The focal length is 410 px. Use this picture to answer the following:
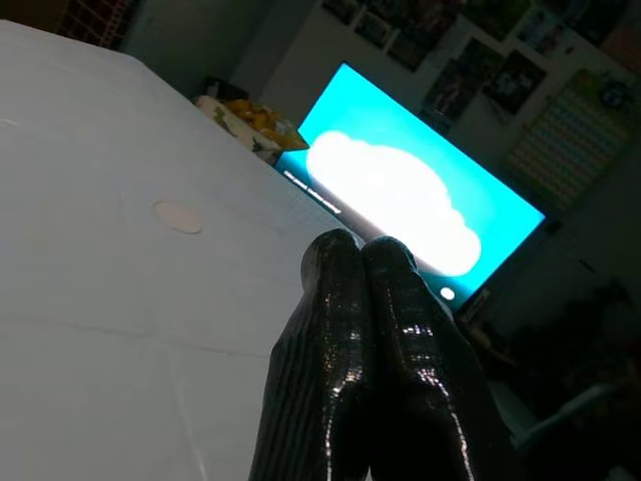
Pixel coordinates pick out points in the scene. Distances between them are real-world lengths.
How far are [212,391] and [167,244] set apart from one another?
0.15m

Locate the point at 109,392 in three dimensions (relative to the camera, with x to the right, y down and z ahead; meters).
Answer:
(-0.106, 0.078, 0.204)

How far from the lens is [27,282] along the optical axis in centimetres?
22.6

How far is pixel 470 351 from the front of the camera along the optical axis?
6.5 centimetres

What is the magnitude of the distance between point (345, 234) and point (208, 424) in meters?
0.18

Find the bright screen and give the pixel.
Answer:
(400, 190)

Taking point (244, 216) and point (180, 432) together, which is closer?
point (180, 432)

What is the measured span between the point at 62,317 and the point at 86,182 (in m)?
0.16

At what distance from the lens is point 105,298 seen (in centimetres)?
25.2

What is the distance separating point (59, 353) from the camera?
0.20 metres

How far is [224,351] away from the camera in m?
0.28

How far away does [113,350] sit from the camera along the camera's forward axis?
22.5cm

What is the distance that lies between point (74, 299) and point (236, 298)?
0.13 meters

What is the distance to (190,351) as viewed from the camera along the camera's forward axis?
0.26 meters

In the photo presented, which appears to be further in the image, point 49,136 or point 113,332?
point 49,136

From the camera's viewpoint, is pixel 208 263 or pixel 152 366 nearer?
pixel 152 366

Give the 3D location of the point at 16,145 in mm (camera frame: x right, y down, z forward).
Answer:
(-240, -72, 322)

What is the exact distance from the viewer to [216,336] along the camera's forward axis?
11.33 inches
